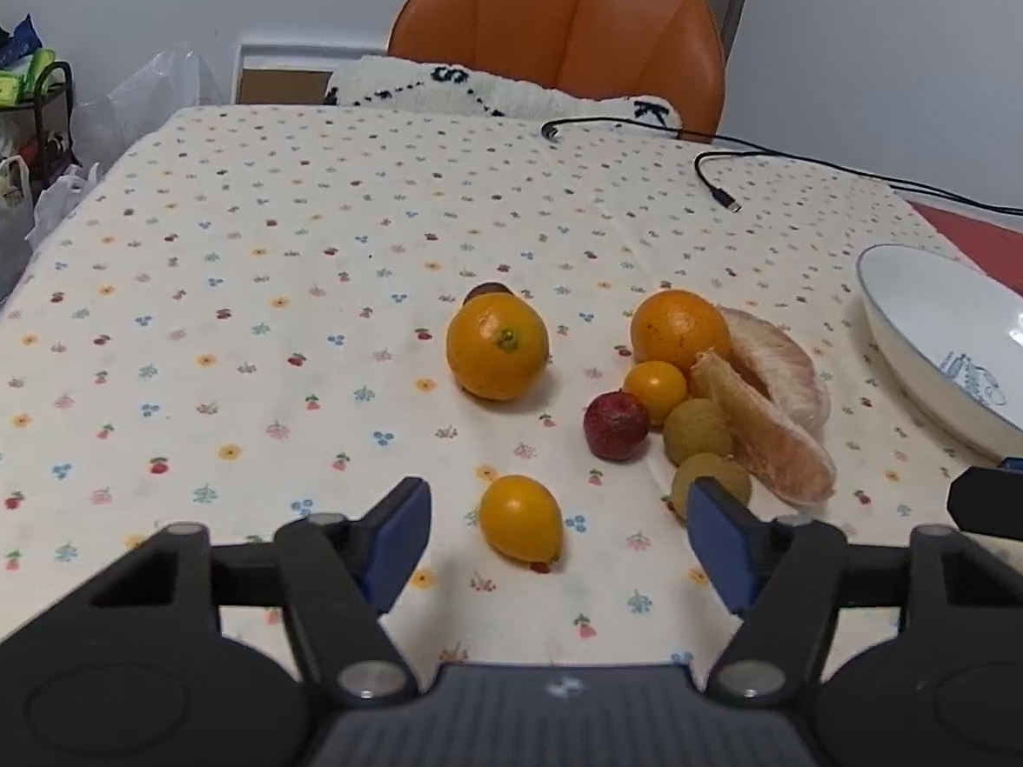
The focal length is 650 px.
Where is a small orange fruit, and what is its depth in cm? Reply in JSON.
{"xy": [678, 326], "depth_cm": 26.0}
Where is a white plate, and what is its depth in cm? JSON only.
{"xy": [1012, 385], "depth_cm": 34.4}
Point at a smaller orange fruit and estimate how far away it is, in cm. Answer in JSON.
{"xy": [654, 381], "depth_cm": 24.6}
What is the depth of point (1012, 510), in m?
0.142
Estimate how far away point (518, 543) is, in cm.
18.4
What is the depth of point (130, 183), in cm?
32.4
